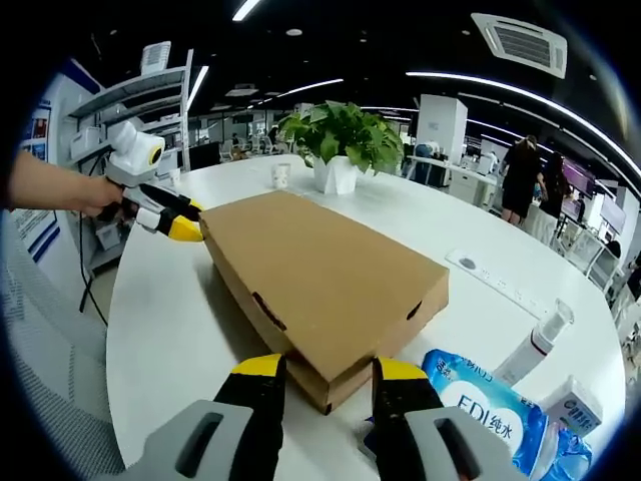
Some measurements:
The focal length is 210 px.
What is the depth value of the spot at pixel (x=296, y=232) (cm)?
~20.3 centimeters
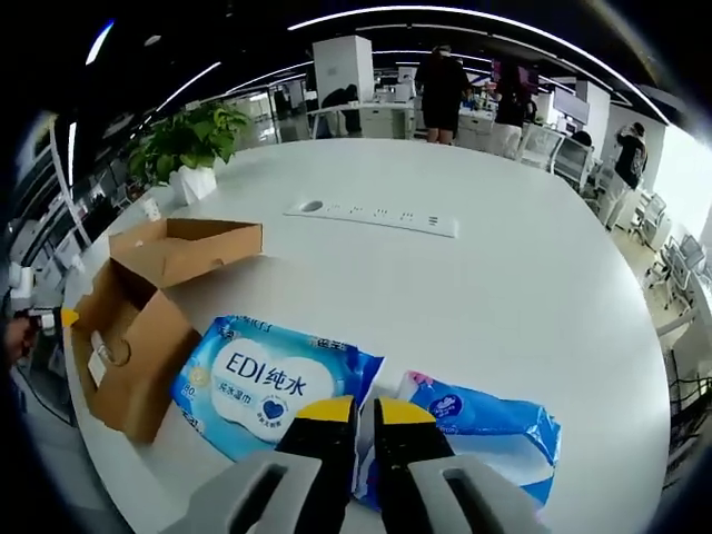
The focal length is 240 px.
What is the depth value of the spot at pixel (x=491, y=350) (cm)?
~21.0 centimeters
